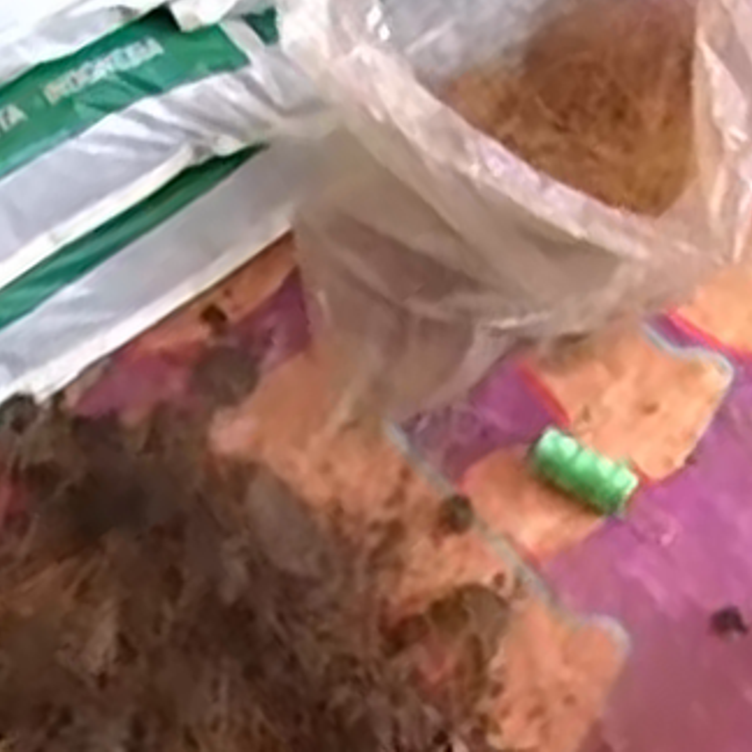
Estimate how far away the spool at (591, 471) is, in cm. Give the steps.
Endpoints: (531, 446), (631, 497)
Physical size: about 5.7 cm
Size in pixels = sqrt((631 - 531)^2 + (497 - 446)^2) = 112 px
Focal length: about 1590 px
Depth = focal length * physical size / size in pixels = 1590 * 5.7 / 112 = 80.9 cm
